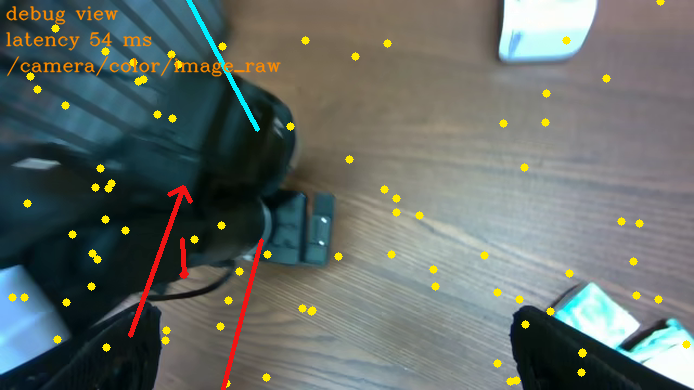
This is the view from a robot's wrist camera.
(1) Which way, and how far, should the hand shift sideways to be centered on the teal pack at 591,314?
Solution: 22.8 centimeters to the right
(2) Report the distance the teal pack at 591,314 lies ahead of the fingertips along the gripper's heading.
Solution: 17.6 centimeters
